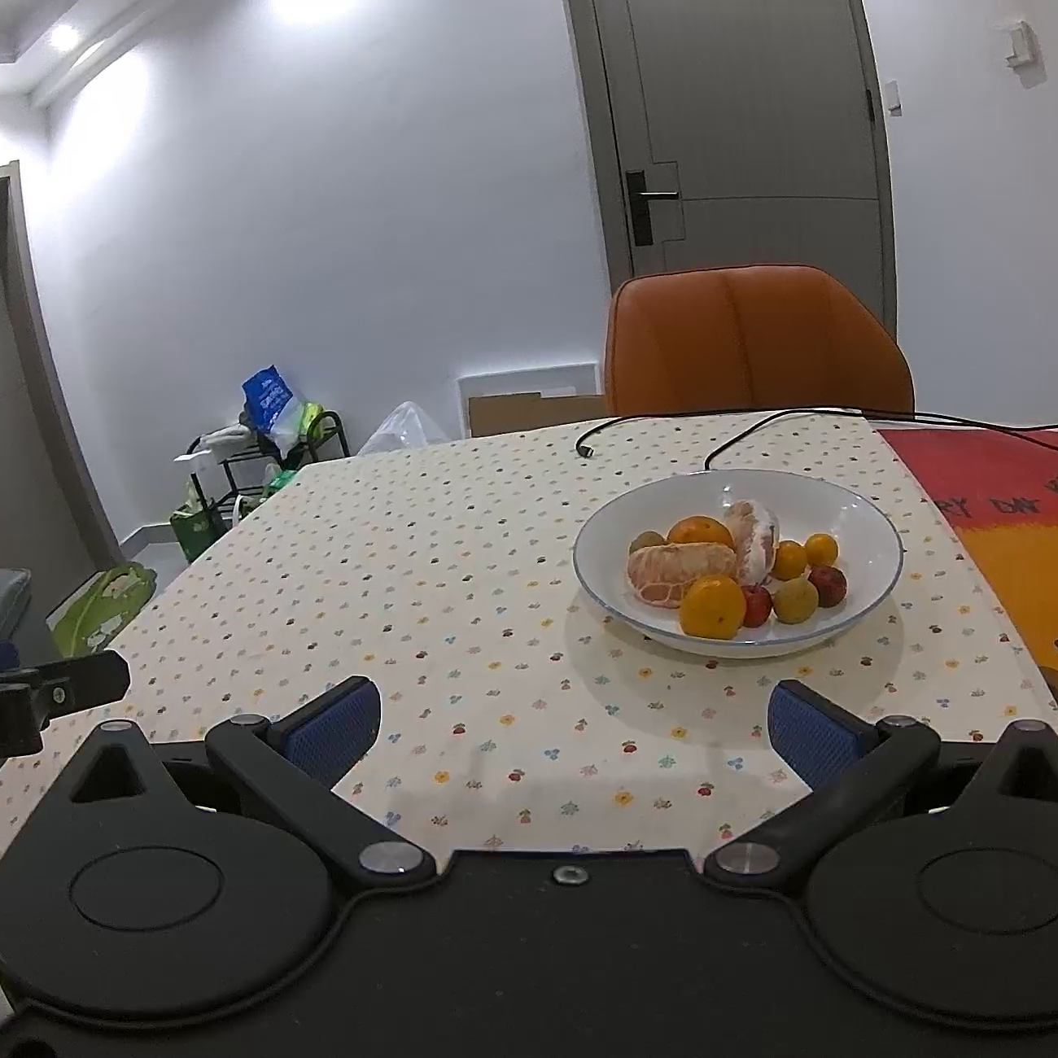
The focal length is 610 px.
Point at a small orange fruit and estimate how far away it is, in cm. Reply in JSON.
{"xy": [714, 608], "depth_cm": 31.5}
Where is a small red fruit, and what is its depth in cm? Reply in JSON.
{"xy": [827, 578], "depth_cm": 33.8}
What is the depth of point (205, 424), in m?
2.10
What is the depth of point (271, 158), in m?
1.58
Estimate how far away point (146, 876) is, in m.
0.04
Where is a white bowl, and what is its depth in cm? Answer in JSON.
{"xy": [808, 504], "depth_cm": 41.5}
